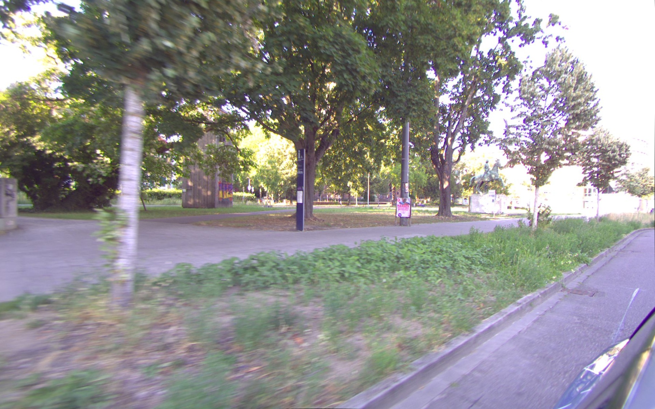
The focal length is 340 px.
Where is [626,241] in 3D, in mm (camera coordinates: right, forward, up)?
(12468, 13903, -1621)

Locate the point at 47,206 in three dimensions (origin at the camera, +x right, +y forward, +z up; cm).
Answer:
(-1500, 1841, -27)

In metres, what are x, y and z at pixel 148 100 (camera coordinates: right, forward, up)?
(-1.90, 3.67, 1.04)

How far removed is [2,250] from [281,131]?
6669mm

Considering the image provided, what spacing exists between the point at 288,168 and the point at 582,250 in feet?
127

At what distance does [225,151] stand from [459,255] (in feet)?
68.6

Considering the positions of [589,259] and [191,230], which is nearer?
[589,259]

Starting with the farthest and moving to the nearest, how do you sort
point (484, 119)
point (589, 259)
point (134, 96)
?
point (484, 119)
point (589, 259)
point (134, 96)

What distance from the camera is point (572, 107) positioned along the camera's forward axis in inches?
462

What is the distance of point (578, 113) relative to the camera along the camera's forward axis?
38.7ft

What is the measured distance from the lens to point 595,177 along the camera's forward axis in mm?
22494

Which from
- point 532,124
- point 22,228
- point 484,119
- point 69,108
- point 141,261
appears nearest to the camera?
point 141,261

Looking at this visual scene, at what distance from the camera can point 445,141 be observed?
78.1 feet

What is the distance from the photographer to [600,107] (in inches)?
489

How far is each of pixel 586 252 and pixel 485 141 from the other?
48.8 ft

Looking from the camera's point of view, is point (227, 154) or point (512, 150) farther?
point (227, 154)

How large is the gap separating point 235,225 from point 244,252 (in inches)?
216

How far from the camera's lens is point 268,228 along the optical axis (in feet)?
40.4

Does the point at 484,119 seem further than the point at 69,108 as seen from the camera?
Yes

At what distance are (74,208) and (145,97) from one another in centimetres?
1947

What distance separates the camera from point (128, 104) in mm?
3582

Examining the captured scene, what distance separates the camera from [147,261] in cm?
629

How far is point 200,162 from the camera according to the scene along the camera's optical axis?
23.0 meters
